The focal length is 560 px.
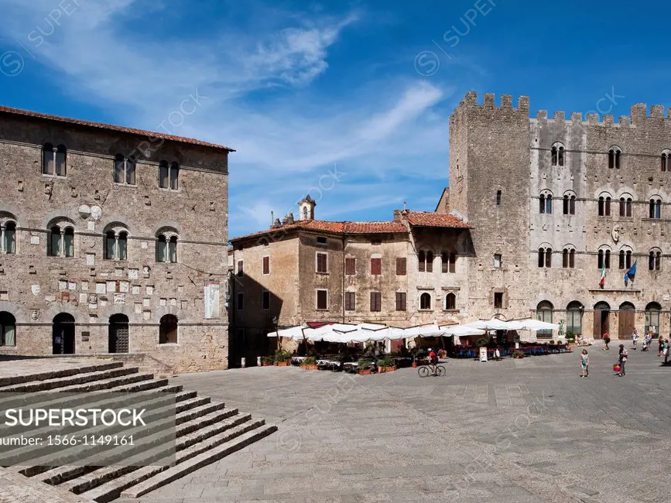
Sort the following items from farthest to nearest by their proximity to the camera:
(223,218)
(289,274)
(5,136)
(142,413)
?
(289,274) > (223,218) > (5,136) > (142,413)

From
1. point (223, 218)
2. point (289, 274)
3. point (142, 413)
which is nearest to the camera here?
point (142, 413)

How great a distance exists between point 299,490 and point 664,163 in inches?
1620

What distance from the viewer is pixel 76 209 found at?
84.8 ft

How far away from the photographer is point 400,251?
39.2 m

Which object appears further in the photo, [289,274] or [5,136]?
[289,274]

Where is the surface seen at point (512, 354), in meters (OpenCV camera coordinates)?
(10.71, 6.24, 33.59)

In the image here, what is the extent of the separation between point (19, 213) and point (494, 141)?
30.4 metres

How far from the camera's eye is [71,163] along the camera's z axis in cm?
2586

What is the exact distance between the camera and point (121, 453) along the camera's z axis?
10507 mm

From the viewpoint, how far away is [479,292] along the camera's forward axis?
39222mm

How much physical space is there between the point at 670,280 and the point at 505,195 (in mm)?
13879

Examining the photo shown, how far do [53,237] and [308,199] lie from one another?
22203 mm

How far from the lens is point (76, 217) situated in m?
25.9

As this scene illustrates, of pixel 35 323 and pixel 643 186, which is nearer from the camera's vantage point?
pixel 35 323

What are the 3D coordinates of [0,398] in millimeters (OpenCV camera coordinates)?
(-6346, 2779, 10723)

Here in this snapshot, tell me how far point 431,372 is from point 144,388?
15984 mm

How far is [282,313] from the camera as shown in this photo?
37.8 m

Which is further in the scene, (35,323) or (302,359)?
(302,359)

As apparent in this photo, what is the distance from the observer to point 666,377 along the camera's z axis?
2338 cm

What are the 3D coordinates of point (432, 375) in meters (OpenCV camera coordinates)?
(4.46, 5.72, 25.69)

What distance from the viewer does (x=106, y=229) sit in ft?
87.2

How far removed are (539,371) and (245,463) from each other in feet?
62.3
